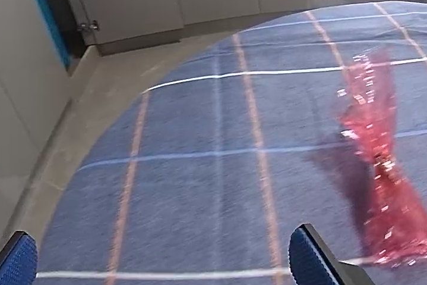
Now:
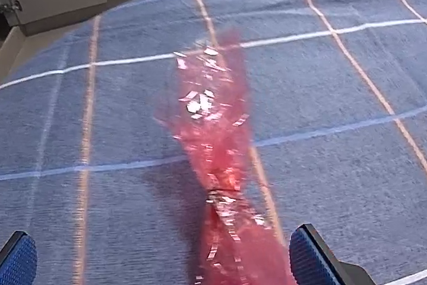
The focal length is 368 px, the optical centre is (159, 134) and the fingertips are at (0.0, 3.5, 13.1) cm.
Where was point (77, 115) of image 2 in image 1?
[244, 110]
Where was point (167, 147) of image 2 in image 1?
[320, 137]
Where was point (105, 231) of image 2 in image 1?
[287, 194]
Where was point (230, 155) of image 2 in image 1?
[384, 136]
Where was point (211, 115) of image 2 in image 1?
[373, 109]
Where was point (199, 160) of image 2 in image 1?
[364, 138]
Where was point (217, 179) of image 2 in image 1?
[380, 150]
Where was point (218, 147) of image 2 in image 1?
[379, 130]
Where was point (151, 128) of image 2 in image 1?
[306, 123]
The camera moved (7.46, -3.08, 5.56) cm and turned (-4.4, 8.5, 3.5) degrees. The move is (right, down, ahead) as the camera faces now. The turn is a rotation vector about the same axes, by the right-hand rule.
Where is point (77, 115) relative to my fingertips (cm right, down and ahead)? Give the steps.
Match in image 1: (244, 110)
Lens distortion: small
Corrected for the turn = (244, 110) rotated by (4.4, -8.5, -3.5) degrees = (186, 79)
Disparity in x = 186 - 77 = 109 px
Pixels from centre = 186 - 159 = 27 px
Depth = (focal length * move right - pixels from centre * move ahead) / disparity = (368 * 7.46 - 27 * 5.56) / 109 = (2745.28 - 150.12) / 109 = 2595.16 / 109 = 23.8 cm
Right of the camera = (x - centre x) * depth / focal length = (77 - 159) * 23.8 / 368 = -5.3 cm
Down from the camera = (y - centre y) * depth / focal length = (115 - 134) * 23.8 / 368 = -1.2 cm
From the fingertips = (right, down, depth) - fingertips = (-5.3, -1.2, 23.8) - (0.0, 3.5, 13.1) = (-5.3, -4.7, 10.7) cm
Is that point where the fingertips would close? no
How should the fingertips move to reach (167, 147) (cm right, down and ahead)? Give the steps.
Match in image 1: (320, 137)
Lens distortion: too large to triangulate
Depth ~ 20.4 cm
Right of the camera = (x - centre x) * depth / focal length = (167 - 159) * 20.4 / 368 = 0.4 cm
Down from the camera = (y - centre y) * depth / focal length = (147 - 134) * 20.4 / 368 = 0.7 cm
From the fingertips = (right, down, depth) - fingertips = (0.4, 0.7, 20.4) - (0.0, 3.5, 13.1) = (0.4, -2.8, 7.3) cm
Is that point where the fingertips would close? no
